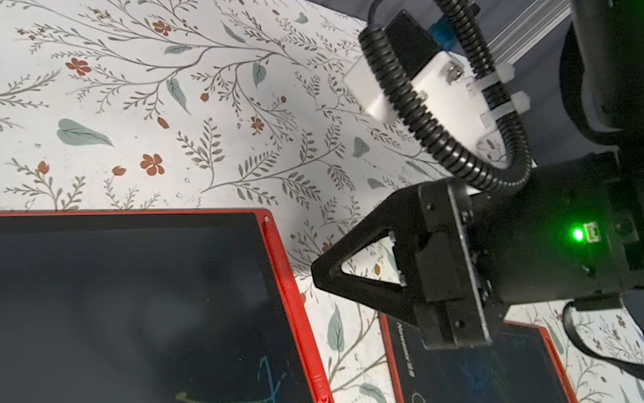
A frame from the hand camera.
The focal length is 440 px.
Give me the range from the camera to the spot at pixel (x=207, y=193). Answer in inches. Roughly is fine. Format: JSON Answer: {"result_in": 11}
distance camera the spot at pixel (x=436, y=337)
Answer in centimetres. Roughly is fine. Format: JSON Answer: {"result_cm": 19}
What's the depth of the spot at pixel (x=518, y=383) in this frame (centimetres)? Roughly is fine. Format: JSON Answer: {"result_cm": 39}
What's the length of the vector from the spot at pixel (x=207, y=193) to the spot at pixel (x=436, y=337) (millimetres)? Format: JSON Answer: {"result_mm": 169}
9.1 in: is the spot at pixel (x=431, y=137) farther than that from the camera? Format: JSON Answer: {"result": false}
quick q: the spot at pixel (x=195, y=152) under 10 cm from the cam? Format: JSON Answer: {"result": false}
